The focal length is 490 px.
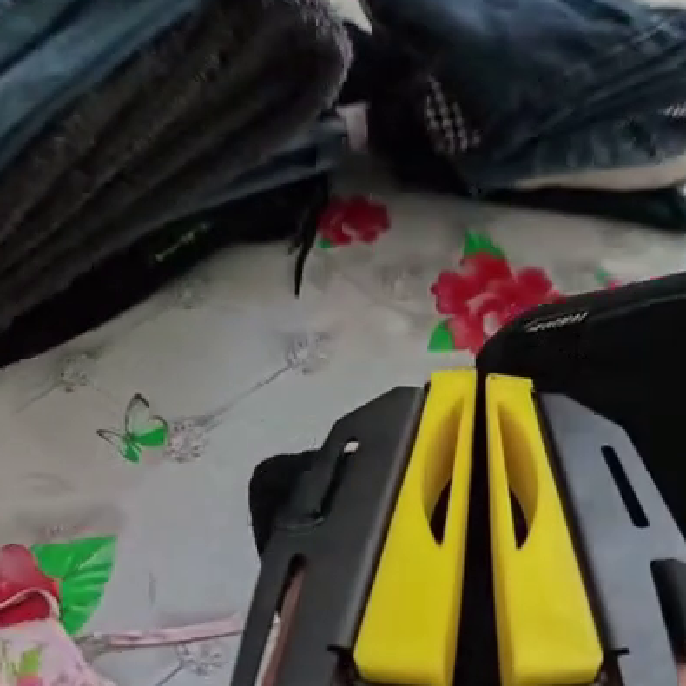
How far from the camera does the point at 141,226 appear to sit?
433 millimetres

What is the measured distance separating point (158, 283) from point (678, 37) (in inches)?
26.29

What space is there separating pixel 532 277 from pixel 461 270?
96 millimetres

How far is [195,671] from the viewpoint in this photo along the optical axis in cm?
33.4

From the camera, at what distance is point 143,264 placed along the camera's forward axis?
50.5cm

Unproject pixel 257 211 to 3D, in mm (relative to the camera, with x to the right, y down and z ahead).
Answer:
(-98, -144, 541)

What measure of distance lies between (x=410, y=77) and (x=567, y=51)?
17.5 cm

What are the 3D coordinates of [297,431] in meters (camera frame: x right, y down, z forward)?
(-0.043, 0.080, 0.453)

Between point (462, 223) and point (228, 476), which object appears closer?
point (228, 476)

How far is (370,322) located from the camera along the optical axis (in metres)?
0.53

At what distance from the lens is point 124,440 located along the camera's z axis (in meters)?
0.44

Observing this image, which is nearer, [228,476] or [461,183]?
[228,476]

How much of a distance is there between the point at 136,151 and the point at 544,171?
45.3 cm

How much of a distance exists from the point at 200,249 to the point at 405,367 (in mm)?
254

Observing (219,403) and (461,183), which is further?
(461,183)

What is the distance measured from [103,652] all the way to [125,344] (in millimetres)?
283

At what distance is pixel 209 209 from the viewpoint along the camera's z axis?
51.7cm

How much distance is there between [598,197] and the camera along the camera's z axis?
0.65 metres

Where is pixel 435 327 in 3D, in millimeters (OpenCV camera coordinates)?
(99, -18, 530)

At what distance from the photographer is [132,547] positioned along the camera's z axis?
385mm

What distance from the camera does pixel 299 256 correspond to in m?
0.57
